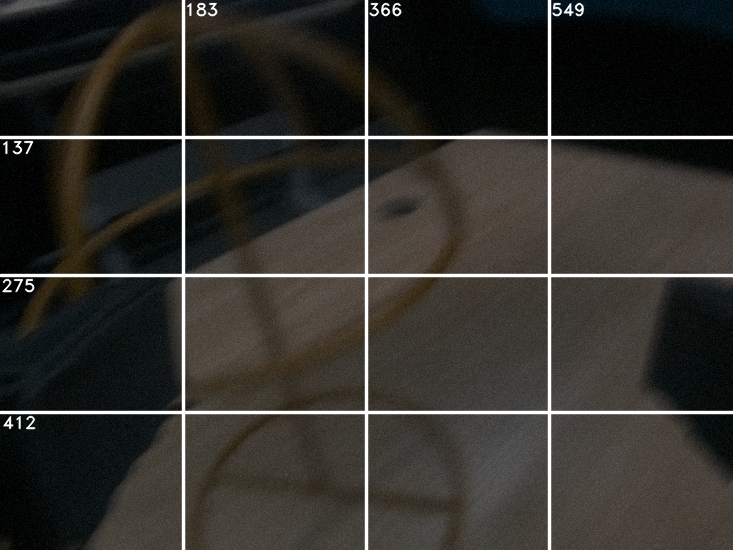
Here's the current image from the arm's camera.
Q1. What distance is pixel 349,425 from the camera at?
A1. 13.2 inches

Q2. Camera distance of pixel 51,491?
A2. 2.3 inches

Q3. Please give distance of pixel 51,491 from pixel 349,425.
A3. 11.3 inches

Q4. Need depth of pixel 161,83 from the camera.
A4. 72.4 inches

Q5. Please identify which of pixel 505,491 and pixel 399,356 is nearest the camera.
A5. Pixel 505,491

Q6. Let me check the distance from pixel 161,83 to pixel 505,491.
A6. 77.0 inches

